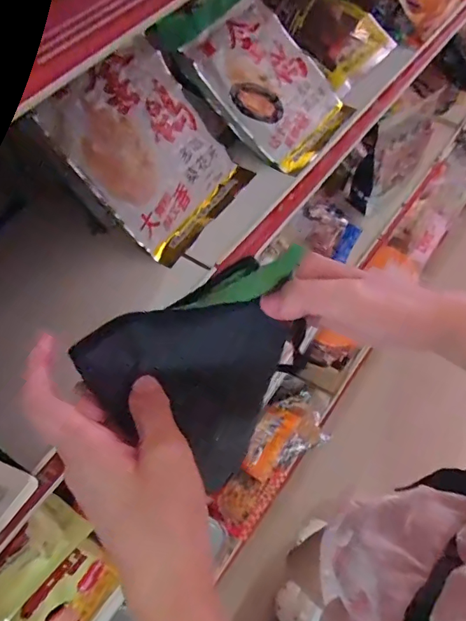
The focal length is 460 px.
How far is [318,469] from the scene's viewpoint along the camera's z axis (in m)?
1.186

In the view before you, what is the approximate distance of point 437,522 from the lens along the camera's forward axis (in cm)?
38.2

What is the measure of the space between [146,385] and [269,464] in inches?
36.45

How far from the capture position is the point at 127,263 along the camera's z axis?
568 mm

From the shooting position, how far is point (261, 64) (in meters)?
0.629

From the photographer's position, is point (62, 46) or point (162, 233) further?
point (162, 233)

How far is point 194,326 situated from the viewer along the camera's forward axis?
0.280m

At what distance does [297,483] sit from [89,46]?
3.805 ft

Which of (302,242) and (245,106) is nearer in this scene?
(245,106)

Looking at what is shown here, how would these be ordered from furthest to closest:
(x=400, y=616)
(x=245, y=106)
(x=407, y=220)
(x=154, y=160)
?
(x=407, y=220) → (x=245, y=106) → (x=154, y=160) → (x=400, y=616)

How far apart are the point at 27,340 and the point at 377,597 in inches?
17.45

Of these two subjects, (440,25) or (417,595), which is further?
(440,25)

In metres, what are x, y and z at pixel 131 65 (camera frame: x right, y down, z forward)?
(-0.116, -0.280, 0.526)

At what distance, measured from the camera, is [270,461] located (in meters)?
1.115

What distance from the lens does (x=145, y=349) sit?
0.894 feet

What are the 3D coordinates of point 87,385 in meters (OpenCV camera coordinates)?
(-0.083, 0.043, 0.262)

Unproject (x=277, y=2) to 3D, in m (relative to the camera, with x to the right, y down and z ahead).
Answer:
(0.068, -0.474, 0.707)

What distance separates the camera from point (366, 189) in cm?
97.5

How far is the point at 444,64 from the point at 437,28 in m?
0.460

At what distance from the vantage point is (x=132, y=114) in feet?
1.745

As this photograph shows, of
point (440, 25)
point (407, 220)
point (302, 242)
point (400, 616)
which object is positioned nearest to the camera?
point (400, 616)

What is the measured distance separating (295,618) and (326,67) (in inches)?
47.25

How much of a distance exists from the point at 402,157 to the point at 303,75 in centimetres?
36.5
